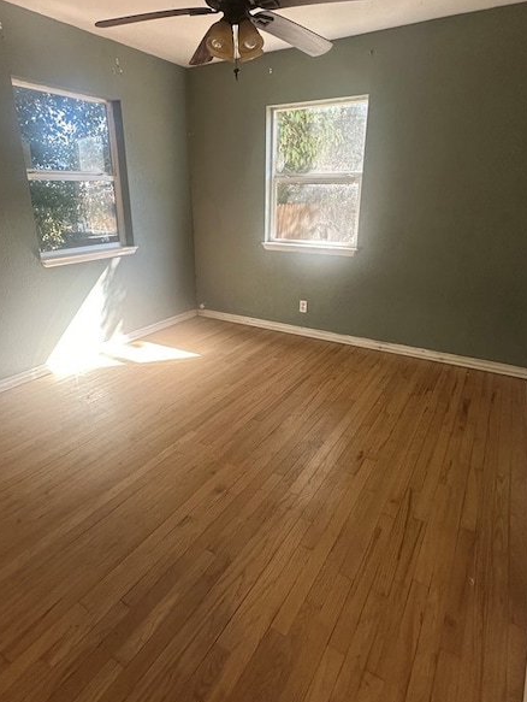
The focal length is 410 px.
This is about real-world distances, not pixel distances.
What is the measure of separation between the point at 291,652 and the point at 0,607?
1.00 metres

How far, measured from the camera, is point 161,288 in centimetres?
413

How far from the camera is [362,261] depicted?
11.7 ft

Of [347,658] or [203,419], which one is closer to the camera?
[347,658]

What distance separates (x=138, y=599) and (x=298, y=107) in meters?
3.66

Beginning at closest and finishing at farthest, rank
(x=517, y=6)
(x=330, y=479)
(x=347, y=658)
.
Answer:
(x=347, y=658), (x=330, y=479), (x=517, y=6)

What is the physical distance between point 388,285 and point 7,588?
10.4 ft

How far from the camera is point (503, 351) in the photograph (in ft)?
10.6

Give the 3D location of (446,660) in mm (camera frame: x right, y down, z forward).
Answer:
(555, 939, 1351)

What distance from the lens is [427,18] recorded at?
279 centimetres

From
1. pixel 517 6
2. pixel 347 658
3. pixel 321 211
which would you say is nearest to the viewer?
pixel 347 658

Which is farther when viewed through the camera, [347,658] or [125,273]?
[125,273]

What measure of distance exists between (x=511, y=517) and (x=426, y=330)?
6.03 feet

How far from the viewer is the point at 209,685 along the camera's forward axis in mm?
1256

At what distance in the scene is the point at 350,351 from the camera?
3.70 meters

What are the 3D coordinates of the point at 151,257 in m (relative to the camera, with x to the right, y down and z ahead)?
(-1.11, -0.93, 3.91)

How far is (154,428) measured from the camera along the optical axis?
8.11 ft

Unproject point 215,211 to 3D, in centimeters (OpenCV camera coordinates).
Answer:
(-50, -146, 414)

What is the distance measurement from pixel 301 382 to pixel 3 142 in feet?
8.60

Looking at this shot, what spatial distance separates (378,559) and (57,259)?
9.38 ft

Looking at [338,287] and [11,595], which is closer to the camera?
[11,595]

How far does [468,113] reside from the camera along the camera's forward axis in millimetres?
2873

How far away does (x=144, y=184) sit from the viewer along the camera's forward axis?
12.0ft
